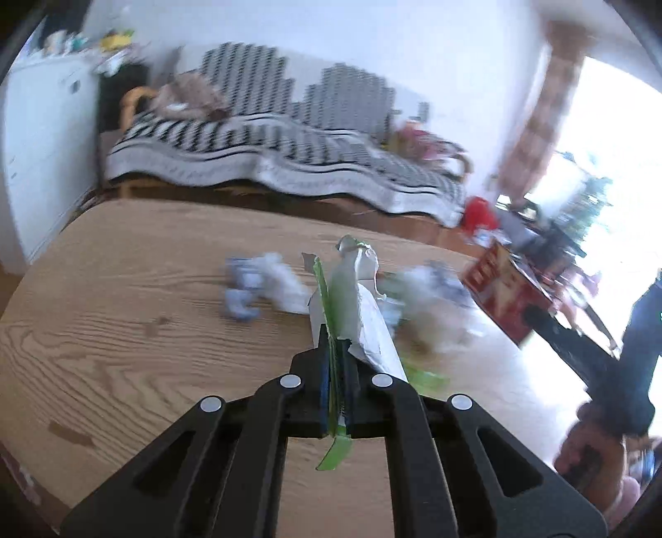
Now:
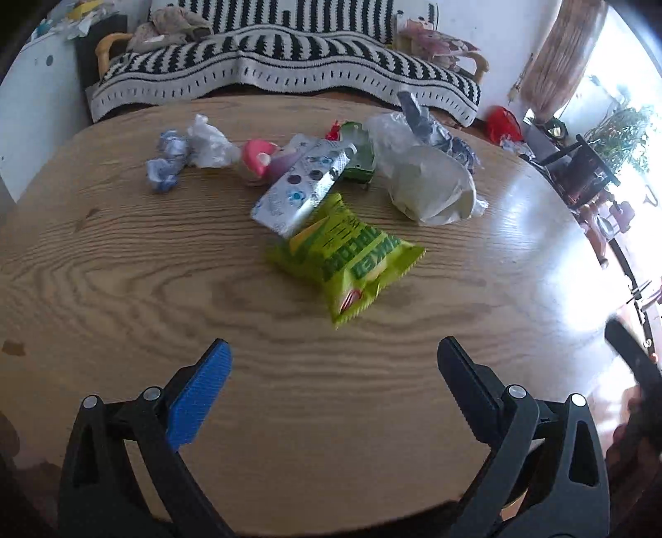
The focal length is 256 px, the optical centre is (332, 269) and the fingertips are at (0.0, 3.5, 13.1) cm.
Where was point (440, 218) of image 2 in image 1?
[447, 348]
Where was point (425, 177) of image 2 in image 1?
[440, 323]
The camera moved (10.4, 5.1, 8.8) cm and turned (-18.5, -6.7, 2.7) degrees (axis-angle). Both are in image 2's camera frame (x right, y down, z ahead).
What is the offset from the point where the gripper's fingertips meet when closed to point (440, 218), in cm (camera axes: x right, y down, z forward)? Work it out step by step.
Match in image 1: (447, 348)
Lens distortion: too large to triangulate
Estimated depth ≈ 22.5 cm
Right of the camera ≈ 10.3 cm
Down from the camera ≈ -4.9 cm
Offset = (right, down, depth) − fingertips = (10.3, -4.9, 22.5) − (0.0, 3.5, 13.1) = (10.3, -8.4, 9.4) cm
Between the fingers? no
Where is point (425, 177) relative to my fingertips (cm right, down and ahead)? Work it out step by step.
Match in image 1: (440, 323)
Lens distortion: too large to triangulate
Estimated depth ≈ 19.8 cm
Right of the camera ≈ 8.0 cm
Down from the camera ≈ -7.9 cm
Offset = (right, down, depth) − fingertips = (8.0, -7.9, 19.8) − (0.0, 3.5, 13.1) = (8.0, -11.4, 6.7) cm
Between the fingers? no
